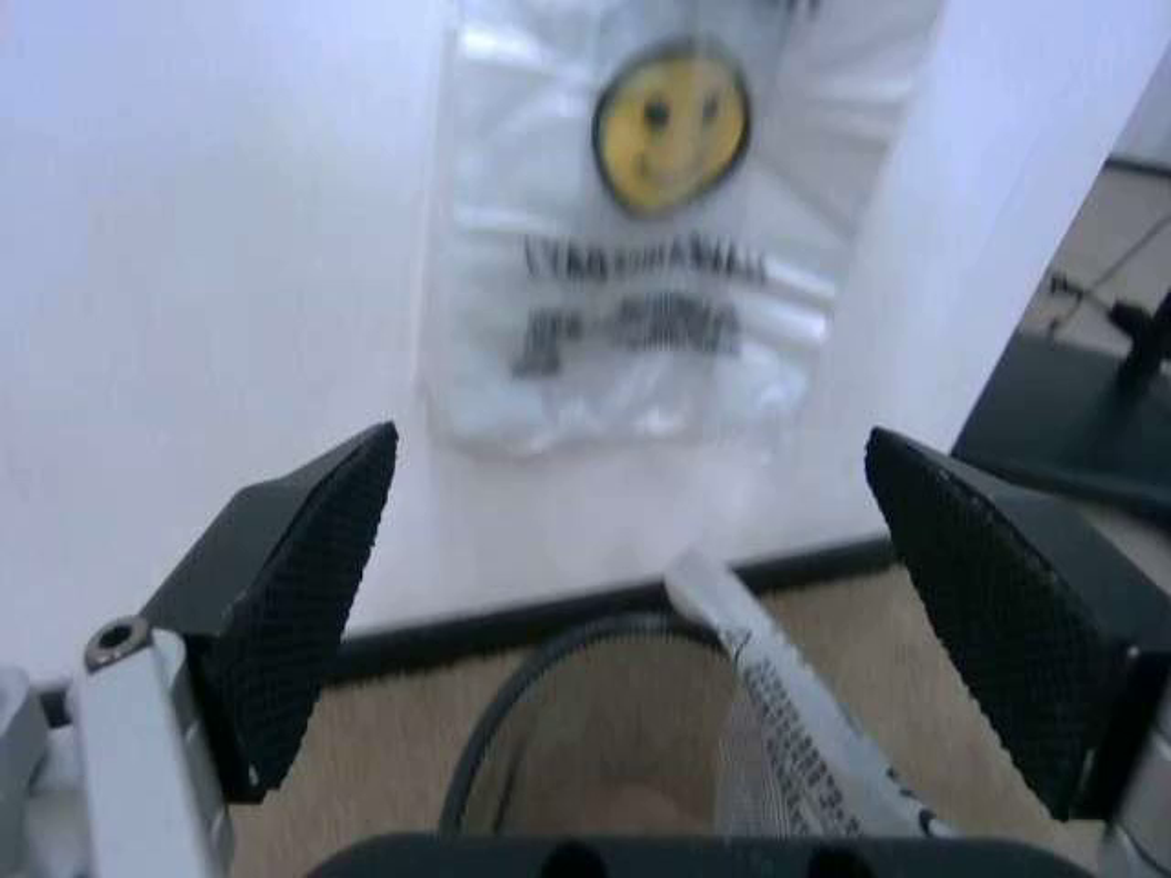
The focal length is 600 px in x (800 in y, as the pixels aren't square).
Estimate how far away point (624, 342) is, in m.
0.462
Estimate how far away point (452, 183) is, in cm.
35.2
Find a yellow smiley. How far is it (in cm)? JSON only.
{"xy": [672, 114], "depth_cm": 37.6}
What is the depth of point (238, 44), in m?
0.306
